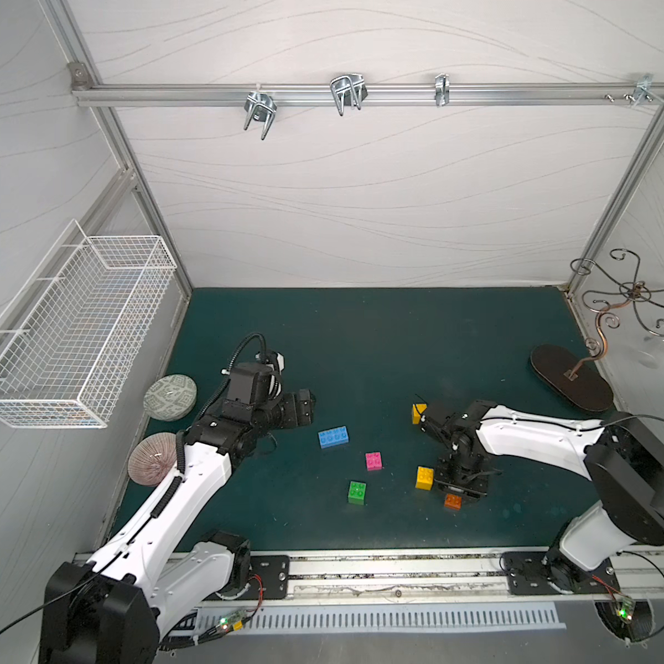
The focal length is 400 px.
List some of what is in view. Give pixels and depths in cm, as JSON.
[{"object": "blue long lego brick", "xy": [329, 438], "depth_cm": 91.6}, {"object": "white wire basket", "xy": [57, 351], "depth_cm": 69.3}, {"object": "white slotted cable duct", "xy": [203, 620], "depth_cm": 71.0}, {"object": "metal scroll cup stand", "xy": [611, 301], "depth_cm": 81.4}, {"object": "green lego brick", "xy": [357, 490], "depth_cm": 81.8}, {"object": "grey green round plate", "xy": [168, 398], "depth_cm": 97.7}]
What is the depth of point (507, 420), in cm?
60.2
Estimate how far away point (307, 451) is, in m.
0.919
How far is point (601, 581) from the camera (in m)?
0.741
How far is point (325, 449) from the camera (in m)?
0.914
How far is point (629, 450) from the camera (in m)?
0.516
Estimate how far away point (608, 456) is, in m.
0.462
